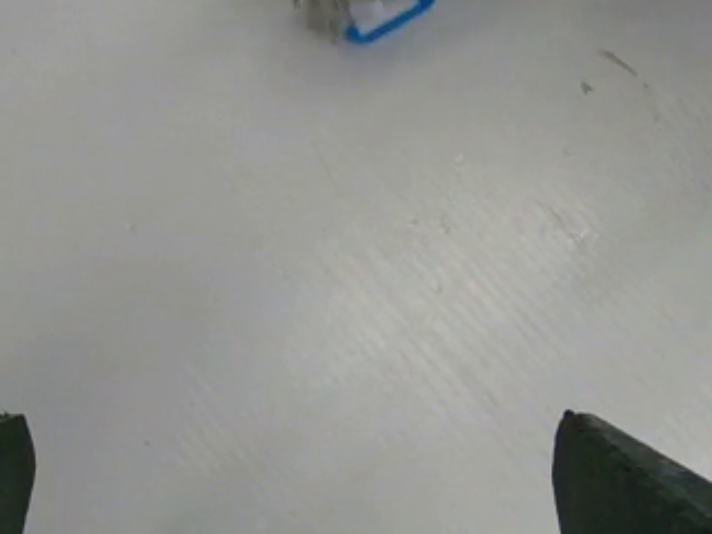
How far away from the viewer does point (619, 72) sit? Tell me briefly.
=> Looks like 38.1 centimetres.
Has point (183, 443) got more than 20 centimetres of space between it and the camera?
=> yes
If you measured straight from point (604, 236) to point (32, 12) with a ruler, what would you get? Tell me briefly.
=> Somewhere around 23.6 centimetres.
Please determine how far apart point (183, 443) and point (619, 72) are. Tell me briefly.
=> roughly 21.9 centimetres
